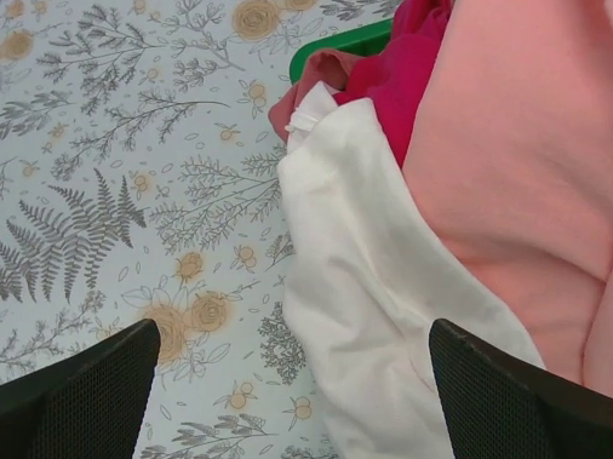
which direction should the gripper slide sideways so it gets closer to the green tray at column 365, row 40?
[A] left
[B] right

[B] right

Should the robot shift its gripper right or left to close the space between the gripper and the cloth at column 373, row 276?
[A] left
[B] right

[B] right

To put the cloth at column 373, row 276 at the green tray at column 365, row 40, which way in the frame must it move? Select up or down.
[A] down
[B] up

[B] up

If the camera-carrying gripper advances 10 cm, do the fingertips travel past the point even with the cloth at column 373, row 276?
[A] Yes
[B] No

[A] Yes

